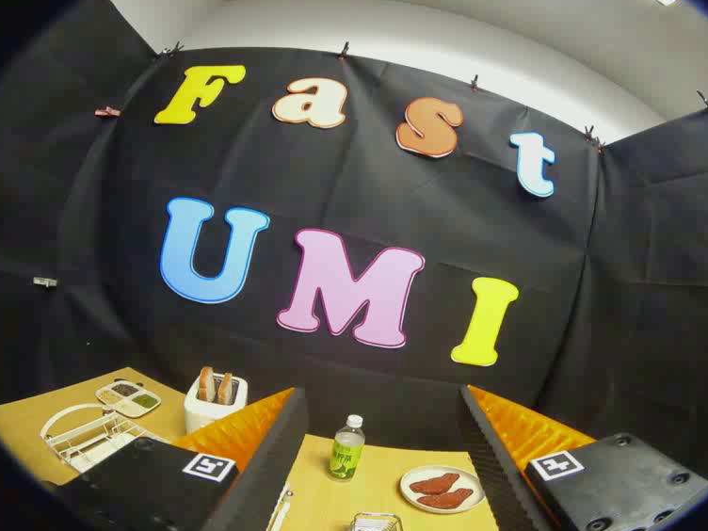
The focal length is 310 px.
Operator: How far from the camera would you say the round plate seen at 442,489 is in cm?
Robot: 47.7 centimeters
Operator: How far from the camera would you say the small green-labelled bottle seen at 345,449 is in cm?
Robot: 49.6 centimeters
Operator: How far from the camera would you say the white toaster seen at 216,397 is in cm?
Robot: 54.6 centimeters
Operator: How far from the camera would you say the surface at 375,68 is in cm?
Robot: 84.5 centimeters
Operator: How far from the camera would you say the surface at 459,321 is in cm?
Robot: 81.7 centimeters
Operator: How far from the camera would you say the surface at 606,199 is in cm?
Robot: 82.9 centimeters
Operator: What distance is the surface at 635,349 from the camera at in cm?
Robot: 58.6 centimeters
